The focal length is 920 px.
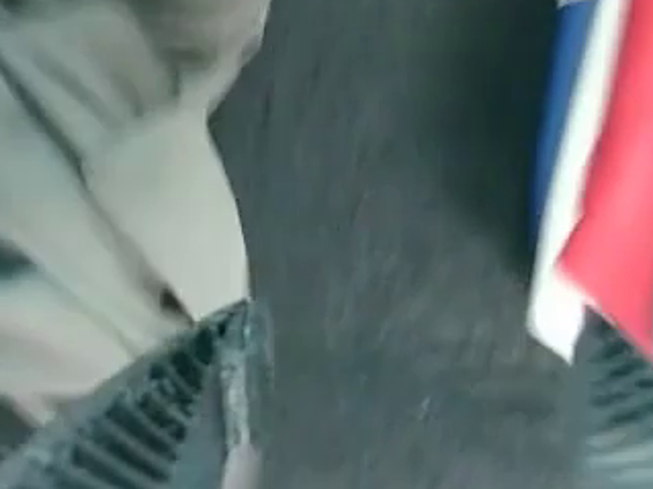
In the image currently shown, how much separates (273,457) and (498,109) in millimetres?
108

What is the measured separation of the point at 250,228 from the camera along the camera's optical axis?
9.33 inches

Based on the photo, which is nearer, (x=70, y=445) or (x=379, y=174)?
(x=70, y=445)

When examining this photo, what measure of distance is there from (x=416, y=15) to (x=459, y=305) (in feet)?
0.248

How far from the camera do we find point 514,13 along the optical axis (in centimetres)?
22.6

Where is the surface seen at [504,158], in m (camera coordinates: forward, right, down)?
(0.234, 0.045, -0.022)

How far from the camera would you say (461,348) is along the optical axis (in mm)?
243

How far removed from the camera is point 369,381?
0.803ft

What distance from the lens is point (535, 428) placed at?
9.75 inches

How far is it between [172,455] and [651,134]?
0.119 m

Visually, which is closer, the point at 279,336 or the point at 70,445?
the point at 70,445

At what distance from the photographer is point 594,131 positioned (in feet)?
0.604

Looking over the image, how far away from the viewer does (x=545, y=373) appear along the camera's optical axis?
24.5 cm

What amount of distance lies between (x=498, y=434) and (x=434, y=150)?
0.078m

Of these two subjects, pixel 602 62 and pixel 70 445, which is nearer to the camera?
pixel 70 445

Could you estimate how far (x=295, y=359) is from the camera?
24.3 cm

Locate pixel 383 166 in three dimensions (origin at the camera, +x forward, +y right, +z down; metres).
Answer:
(0.234, 0.015, -0.020)

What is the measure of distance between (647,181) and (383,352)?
0.094 metres

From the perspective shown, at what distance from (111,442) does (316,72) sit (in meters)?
0.156

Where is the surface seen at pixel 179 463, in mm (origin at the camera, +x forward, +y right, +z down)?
(87, -14, 20)

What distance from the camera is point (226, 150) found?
0.765 ft
